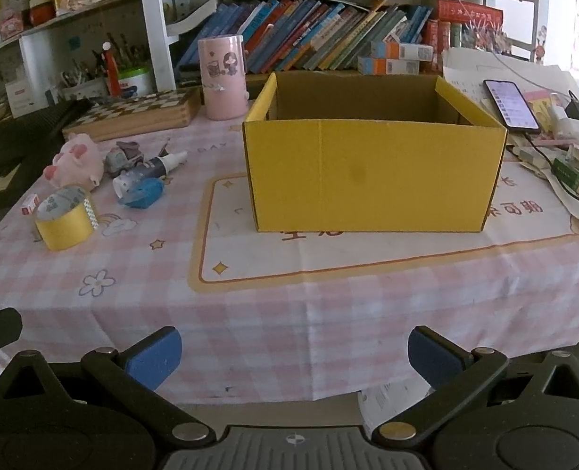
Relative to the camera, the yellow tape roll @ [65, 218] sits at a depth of 34.1 centimeters.
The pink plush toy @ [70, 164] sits 41.6 centimeters from the camera.
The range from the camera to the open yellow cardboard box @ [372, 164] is 29.8 centimeters.
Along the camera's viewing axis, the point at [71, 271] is 32.5 centimeters out.
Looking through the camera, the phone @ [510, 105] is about 53.5 centimeters away.
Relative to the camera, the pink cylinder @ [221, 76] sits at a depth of 59.6 centimeters.
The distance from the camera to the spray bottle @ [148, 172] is 43.5 centimeters.
